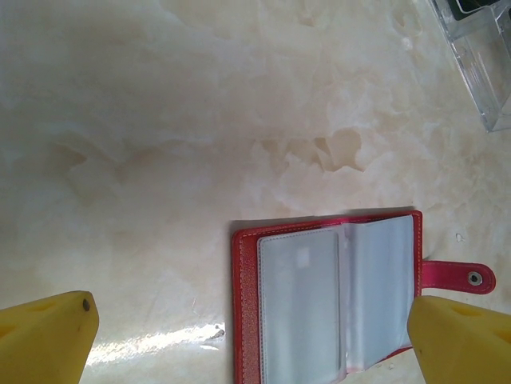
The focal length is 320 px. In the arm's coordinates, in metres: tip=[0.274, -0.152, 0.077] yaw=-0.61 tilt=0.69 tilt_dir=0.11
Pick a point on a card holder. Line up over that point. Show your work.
Card holder: pixel (318, 297)
Going straight down, the gripper lands at: (180, 263)
Error right in the picture ≈ 0.080 m
Error up in the picture ≈ -0.027 m
Picture right, in the arm's axes = (cos(yaw), sin(yaw)) = (cos(-0.61), sin(-0.61)) = (0.820, -0.573)
Picture up, in the arm's axes = (-sin(yaw), cos(yaw)) = (0.573, 0.820)
Move = error right × picture right + error up × picture up = 0.080 × (0.820, -0.573) + (-0.027) × (0.573, 0.820) = (0.050, -0.068) m
Goal = tip + move = (0.274, -0.152) + (0.050, -0.068) = (0.324, -0.220) m
Distance to move = √(0.050² + (-0.068)²) = 0.084 m
Lined up already (within 0.02 m)? 0.084 ≥ 0.02, so no
